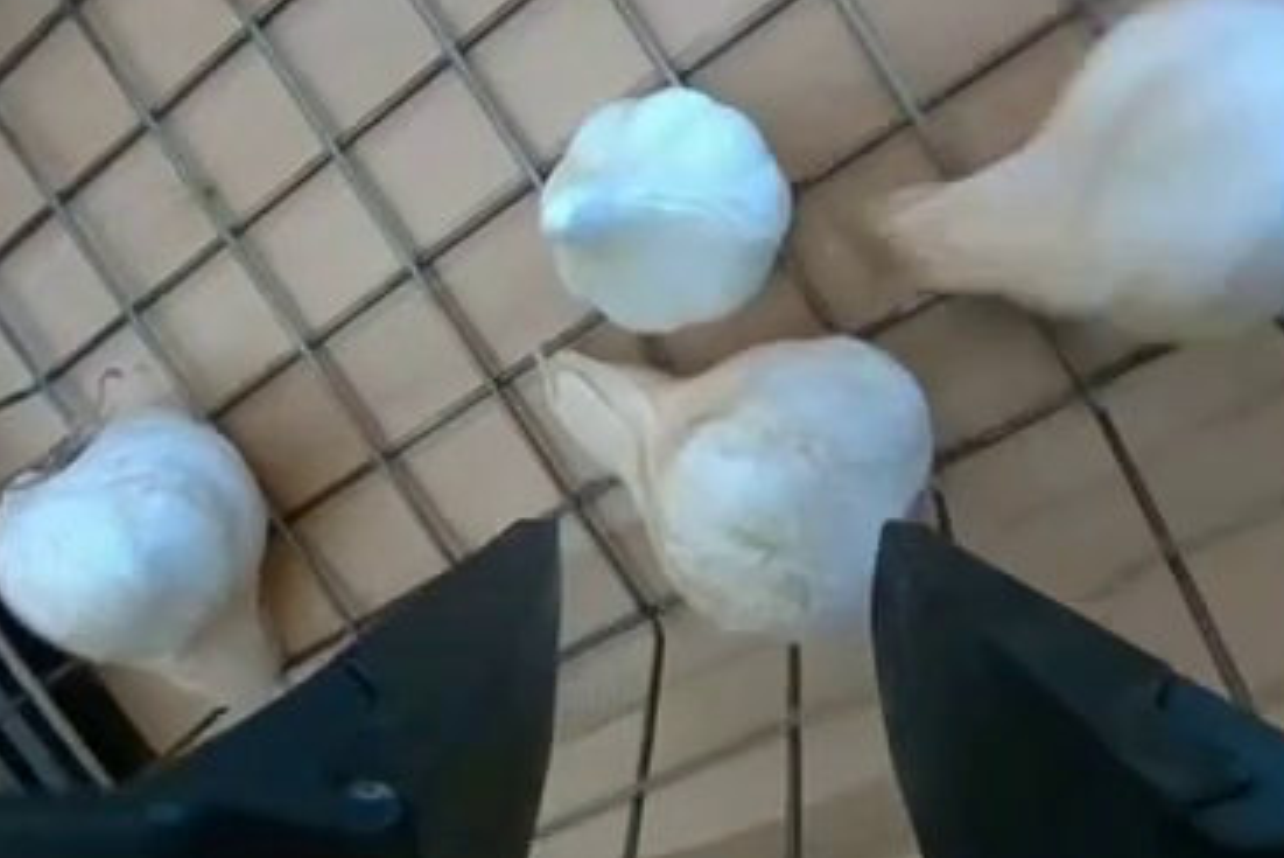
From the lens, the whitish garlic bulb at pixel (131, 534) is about 190 mm away.
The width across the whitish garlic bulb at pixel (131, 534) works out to 45 mm.
